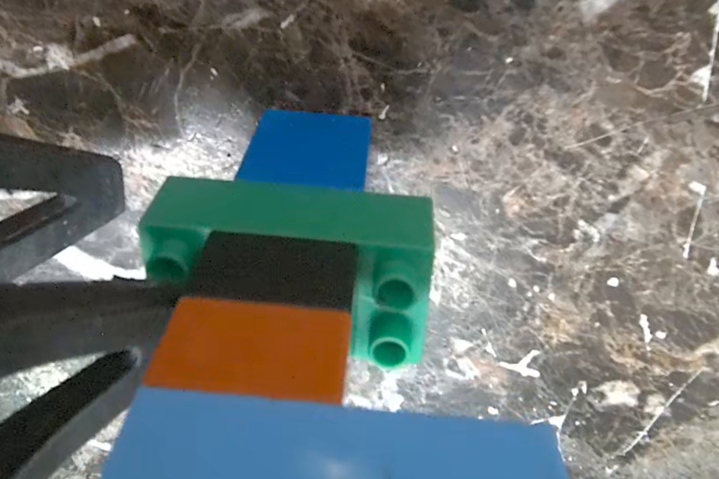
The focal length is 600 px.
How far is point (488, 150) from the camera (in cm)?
17.7
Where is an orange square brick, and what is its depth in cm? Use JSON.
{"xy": [235, 347], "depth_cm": 10.0}
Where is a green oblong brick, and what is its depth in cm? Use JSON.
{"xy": [382, 225], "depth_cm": 12.9}
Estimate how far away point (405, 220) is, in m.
0.131
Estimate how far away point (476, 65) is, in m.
0.168
